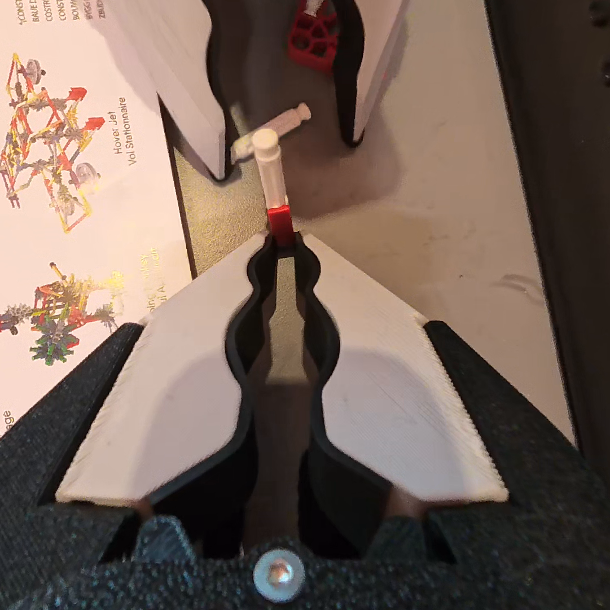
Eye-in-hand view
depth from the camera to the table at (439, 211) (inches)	7
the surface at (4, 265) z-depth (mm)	126
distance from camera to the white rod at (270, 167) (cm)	12
